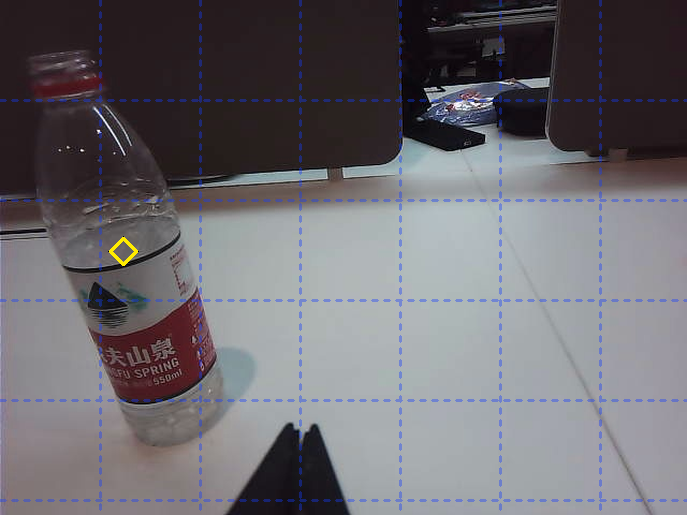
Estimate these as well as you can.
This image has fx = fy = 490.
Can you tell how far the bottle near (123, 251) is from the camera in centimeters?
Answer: About 24.3 cm
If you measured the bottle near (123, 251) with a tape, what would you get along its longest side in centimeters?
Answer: About 22.4 cm
